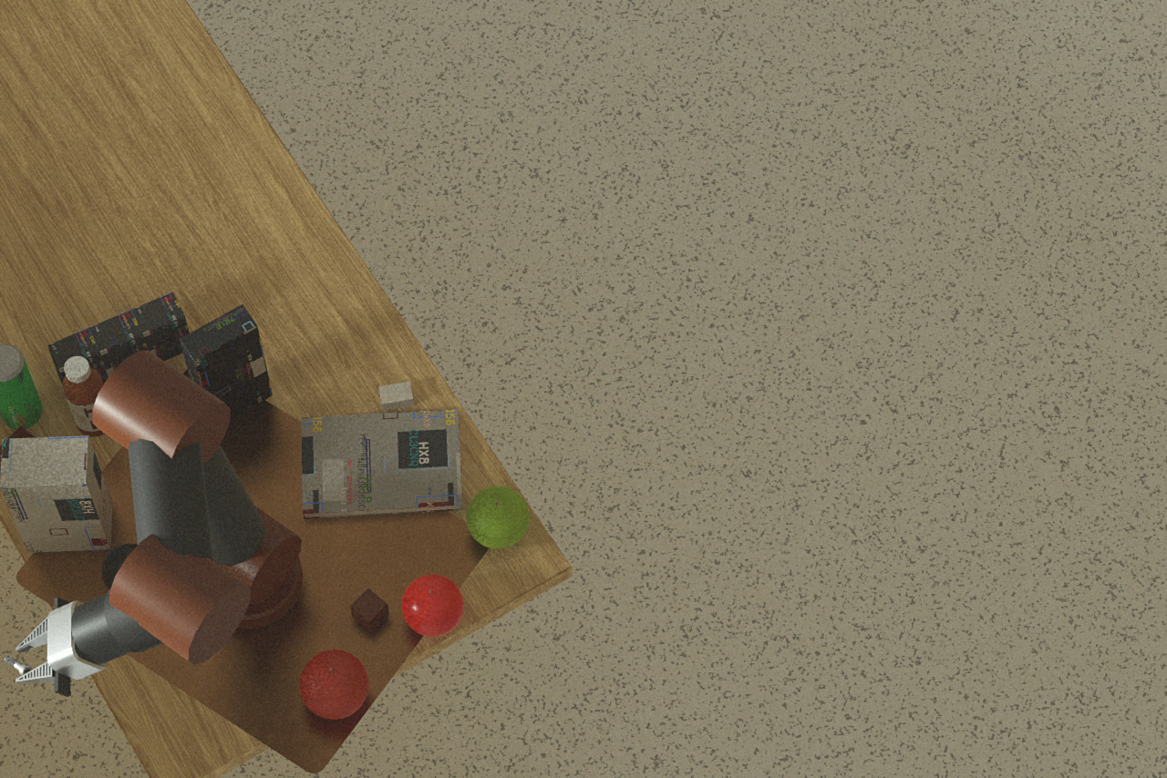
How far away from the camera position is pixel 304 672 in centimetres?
319.6

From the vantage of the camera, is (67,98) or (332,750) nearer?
(332,750)

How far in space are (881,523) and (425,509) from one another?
0.931 m

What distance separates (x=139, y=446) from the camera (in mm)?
2798

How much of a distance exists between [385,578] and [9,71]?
0.914m

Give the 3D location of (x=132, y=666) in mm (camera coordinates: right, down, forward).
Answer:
(-538, 331, 3266)

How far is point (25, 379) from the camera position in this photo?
3.333m

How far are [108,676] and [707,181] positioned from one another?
146.9 centimetres

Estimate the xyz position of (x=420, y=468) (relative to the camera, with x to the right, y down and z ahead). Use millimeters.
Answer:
(-201, 98, 3373)

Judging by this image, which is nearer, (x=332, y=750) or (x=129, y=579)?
(x=129, y=579)

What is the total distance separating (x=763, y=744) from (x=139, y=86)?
1263mm

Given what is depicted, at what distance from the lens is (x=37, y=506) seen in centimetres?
322.4

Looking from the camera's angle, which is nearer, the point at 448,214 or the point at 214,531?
the point at 214,531

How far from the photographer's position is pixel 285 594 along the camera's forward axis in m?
3.272

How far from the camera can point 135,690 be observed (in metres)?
3.252

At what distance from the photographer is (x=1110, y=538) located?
158.52 inches

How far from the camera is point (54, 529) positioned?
3.283 metres

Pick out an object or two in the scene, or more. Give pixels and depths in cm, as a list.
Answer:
- box (126, 337): 338.2 cm
